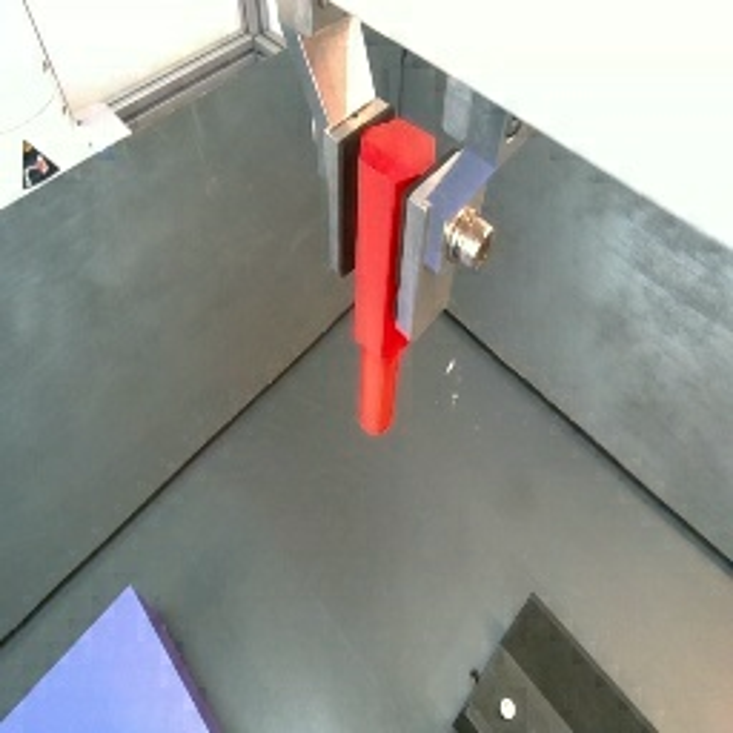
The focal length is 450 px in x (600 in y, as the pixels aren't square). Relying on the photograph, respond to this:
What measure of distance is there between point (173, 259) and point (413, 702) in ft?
1.11

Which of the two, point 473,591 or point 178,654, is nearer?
point 178,654

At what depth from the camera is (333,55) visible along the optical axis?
0.12 meters

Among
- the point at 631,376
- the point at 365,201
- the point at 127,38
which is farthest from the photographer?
the point at 127,38

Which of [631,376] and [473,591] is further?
[631,376]

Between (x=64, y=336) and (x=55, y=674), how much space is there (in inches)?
7.34

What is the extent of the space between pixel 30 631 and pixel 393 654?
0.29m

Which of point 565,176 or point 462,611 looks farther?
point 565,176

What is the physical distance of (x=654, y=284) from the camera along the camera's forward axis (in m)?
0.39

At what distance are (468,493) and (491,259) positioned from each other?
0.616 feet

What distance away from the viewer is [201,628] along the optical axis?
0.35 m

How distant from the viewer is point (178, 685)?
0.934ft

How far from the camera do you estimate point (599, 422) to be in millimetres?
418

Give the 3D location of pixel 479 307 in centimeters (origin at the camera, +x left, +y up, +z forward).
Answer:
(-12.9, 4.9, 47.7)

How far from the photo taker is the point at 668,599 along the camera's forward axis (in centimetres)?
36.0

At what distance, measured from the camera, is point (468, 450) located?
424mm

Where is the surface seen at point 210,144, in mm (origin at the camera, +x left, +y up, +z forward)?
(136, 156, 413)

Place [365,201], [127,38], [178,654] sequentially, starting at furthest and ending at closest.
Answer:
[127,38]
[178,654]
[365,201]

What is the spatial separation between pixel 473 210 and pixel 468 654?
303 mm

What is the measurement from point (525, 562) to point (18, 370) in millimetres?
421

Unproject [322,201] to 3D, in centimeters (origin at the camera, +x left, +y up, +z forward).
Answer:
(3.8, 13.4, 47.7)

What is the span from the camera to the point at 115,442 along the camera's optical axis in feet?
1.24

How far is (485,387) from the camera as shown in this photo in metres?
0.46
